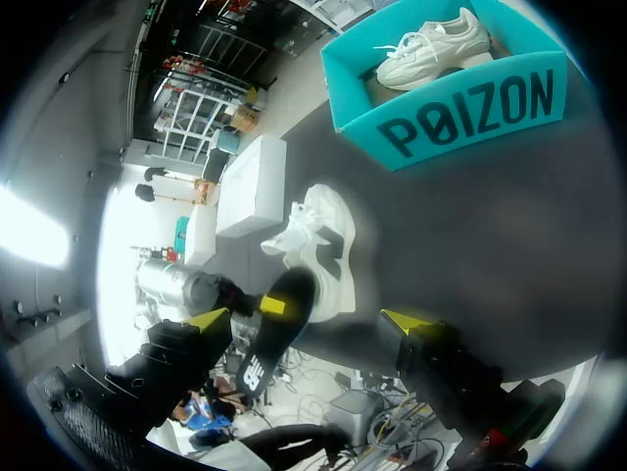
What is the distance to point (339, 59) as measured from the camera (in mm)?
349

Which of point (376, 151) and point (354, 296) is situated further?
point (354, 296)

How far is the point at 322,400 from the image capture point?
1310mm

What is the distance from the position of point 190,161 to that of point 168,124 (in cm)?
139.2

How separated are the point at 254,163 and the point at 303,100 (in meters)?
1.956

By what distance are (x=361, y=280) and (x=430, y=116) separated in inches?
12.26

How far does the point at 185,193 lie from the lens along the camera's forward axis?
415.9cm

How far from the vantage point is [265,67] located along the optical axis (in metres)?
3.367

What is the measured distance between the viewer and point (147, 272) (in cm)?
37.4

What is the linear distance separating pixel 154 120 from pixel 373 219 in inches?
218.58

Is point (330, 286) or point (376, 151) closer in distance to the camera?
point (376, 151)

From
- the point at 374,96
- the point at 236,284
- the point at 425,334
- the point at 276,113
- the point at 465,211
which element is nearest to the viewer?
the point at 425,334

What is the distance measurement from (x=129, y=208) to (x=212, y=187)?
80.70 inches

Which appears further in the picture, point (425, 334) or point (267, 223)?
point (267, 223)

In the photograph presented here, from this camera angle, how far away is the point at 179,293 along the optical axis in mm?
345

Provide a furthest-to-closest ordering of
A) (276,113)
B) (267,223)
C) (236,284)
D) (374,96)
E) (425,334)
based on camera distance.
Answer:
1. (276,113)
2. (236,284)
3. (267,223)
4. (374,96)
5. (425,334)

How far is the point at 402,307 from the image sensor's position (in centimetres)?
31.5

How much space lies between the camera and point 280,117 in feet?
7.746

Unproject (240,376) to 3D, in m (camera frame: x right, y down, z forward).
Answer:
(-0.113, 0.237, 0.281)

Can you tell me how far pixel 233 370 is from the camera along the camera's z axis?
1703 mm

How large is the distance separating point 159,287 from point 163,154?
4.938 meters

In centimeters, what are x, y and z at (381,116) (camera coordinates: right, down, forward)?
(9.5, -15.4, 22.0)

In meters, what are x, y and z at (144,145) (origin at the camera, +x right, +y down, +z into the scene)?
(-3.906, -2.181, 3.459)
